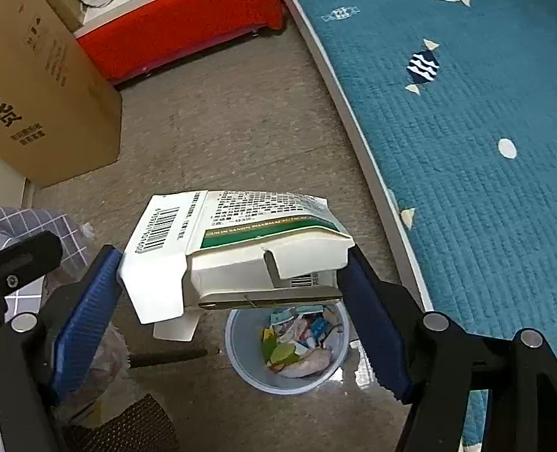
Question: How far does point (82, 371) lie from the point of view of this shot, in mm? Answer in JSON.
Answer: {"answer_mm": 76}

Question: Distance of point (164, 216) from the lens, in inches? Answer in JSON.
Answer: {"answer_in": 5.1}

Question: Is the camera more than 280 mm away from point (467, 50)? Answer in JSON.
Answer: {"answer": true}

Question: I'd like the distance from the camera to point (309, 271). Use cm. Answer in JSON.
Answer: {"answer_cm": 10.8}

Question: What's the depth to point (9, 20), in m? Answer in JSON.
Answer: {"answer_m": 0.685}

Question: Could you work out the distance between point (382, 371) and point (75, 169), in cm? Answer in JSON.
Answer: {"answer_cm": 144.8}

